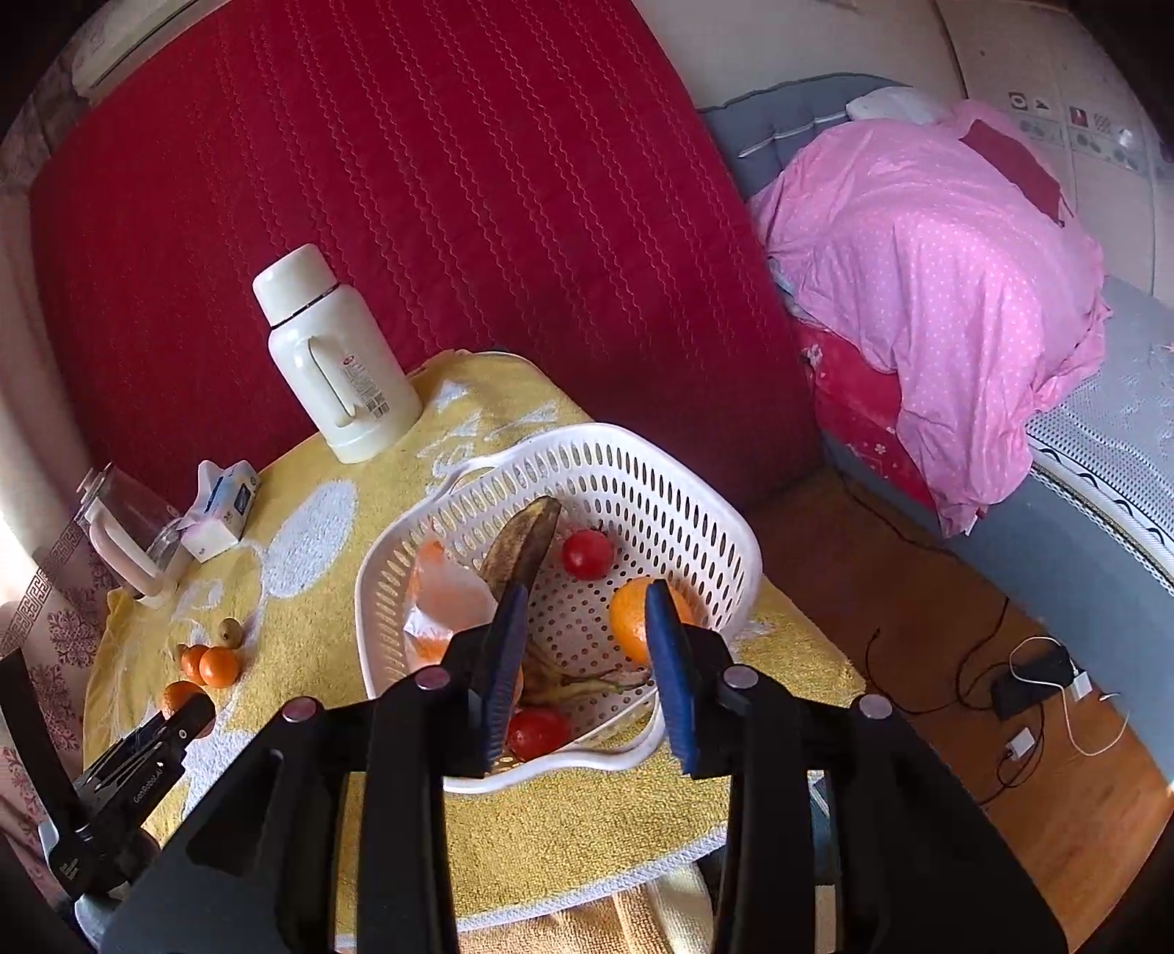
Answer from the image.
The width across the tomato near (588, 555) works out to 1 inch.
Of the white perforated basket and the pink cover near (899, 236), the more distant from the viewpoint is the pink cover.
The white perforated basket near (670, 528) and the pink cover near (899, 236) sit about 34 inches from each other.
